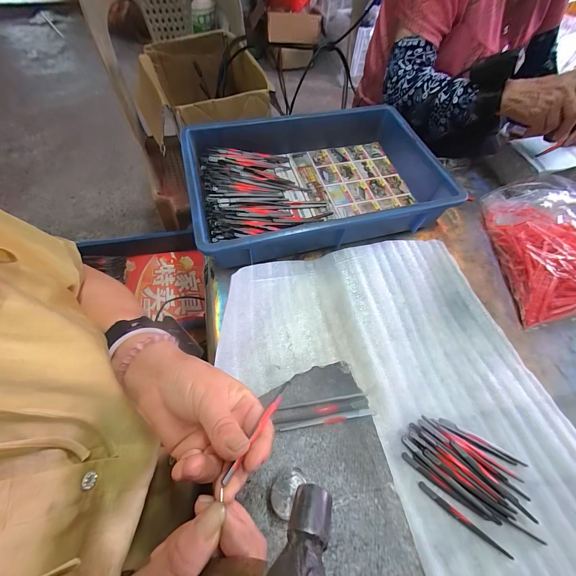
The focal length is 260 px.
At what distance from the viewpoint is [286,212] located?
1.470 ft

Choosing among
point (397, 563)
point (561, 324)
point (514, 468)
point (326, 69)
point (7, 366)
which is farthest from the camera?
point (326, 69)

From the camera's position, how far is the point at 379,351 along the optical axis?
352 millimetres

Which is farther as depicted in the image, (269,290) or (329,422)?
(269,290)

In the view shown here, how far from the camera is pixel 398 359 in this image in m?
0.357

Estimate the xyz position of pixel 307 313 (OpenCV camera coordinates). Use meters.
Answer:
(0.029, 0.039, 0.388)

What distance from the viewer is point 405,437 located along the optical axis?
313mm

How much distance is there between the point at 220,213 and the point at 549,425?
0.535 m

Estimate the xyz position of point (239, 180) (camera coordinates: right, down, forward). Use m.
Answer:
(-0.088, -0.193, 0.462)

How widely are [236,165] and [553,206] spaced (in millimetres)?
555

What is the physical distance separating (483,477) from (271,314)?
1.016 ft

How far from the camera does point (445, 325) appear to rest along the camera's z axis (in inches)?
15.30

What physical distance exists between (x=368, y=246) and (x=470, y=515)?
13.78 inches

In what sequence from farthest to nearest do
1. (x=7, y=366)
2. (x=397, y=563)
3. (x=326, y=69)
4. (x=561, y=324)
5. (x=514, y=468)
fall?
(x=326, y=69) > (x=561, y=324) > (x=514, y=468) > (x=397, y=563) > (x=7, y=366)

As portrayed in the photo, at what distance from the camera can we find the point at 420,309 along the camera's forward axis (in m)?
0.390

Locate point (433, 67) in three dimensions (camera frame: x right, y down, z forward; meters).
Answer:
(0.310, -0.470, 0.549)

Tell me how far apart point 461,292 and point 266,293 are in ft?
1.041

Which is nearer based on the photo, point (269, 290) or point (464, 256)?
point (269, 290)

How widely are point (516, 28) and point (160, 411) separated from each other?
3.196ft

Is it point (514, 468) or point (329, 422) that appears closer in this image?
point (329, 422)

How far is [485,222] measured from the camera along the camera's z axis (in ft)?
1.655

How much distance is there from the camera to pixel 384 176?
0.550 meters

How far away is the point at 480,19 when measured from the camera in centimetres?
52.5
